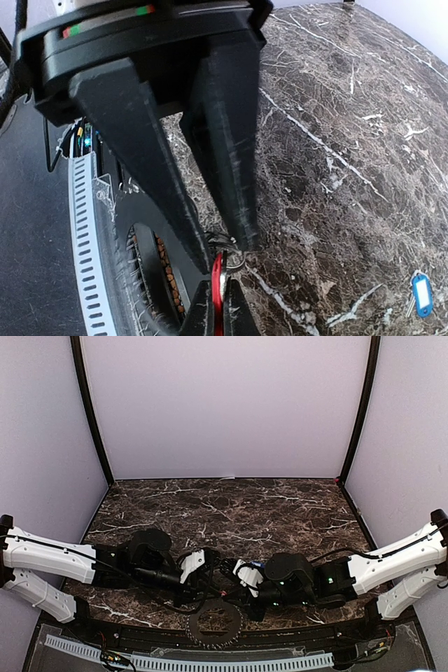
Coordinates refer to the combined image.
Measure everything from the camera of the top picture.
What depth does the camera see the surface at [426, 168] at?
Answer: 10 in from the camera.
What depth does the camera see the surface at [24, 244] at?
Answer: 10 in from the camera.
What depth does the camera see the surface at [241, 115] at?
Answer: 3 in from the camera.
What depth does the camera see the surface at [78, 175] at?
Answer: 12 in from the camera.
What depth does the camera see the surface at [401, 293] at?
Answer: 7 in from the camera.
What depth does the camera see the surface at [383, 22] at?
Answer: 19 in from the camera.
